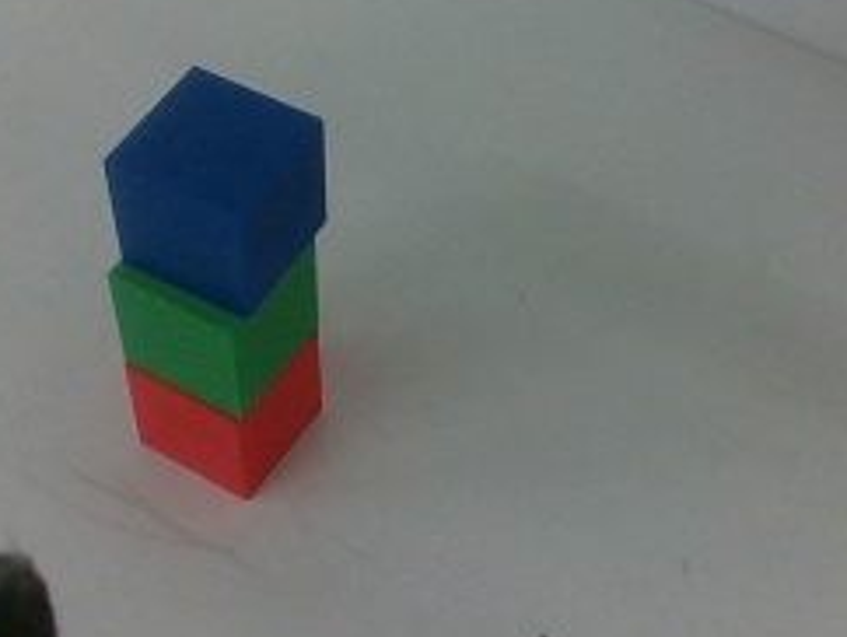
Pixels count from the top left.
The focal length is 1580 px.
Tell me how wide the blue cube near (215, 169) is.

For the blue cube near (215, 169), the width is 70 mm.

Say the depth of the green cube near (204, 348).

The camera sees the green cube near (204, 348) at a depth of 522 mm.

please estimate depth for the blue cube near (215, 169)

The distance between the lens and the blue cube near (215, 169) is 476 mm.

